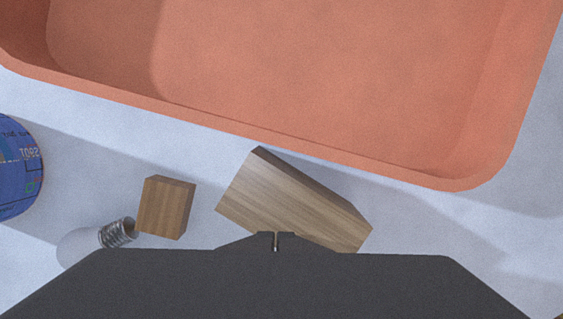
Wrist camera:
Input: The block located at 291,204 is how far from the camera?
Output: Approximately 5.9 inches
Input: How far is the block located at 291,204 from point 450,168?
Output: Approximately 4.0 inches
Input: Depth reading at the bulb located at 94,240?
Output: Approximately 7.2 inches
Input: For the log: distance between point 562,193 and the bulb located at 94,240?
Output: Approximately 11.9 inches
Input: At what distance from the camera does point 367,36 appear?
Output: Approximately 7.4 inches
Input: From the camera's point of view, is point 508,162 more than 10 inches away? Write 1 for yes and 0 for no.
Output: 0
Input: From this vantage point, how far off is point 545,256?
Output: Approximately 8.1 inches
